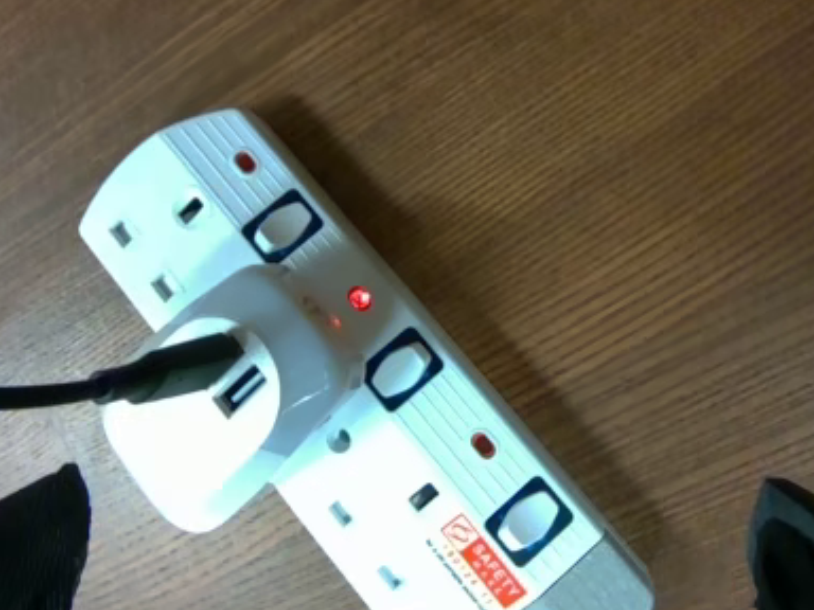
How much distance separates the camera from the white plug @ column 206, row 441 (inches)? Roughly is fine. Don't use digits.
seven inches
How much distance separates the camera from the red light @ column 357, row 295 (inches)? Roughly is fine. Don't use digits.
eight inches
How much distance separates the camera from the white power strip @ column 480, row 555 (inches)? Roughly is fine. Don't use digits.
seven inches
Is the white power strip sitting left or right of the fingertips?
right
Lateral offset direction of the red light @ column 357, row 295 relative to the TCP: left or right?
left
Do we move right or left to line up with the white plug @ column 206, row 441?
left
